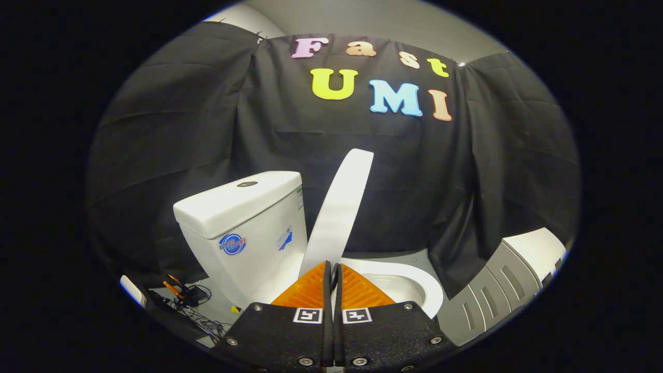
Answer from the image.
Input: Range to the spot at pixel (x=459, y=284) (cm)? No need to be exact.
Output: ~76 centimetres
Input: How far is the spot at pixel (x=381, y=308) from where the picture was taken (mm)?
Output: ~67 millimetres
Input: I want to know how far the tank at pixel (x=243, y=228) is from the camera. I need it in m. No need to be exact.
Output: ~0.25 metres
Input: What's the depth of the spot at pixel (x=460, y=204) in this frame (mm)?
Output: ~1009 millimetres
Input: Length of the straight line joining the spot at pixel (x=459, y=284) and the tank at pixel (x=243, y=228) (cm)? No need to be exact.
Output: ~129 centimetres
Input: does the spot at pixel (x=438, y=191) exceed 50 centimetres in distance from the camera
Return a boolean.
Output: True
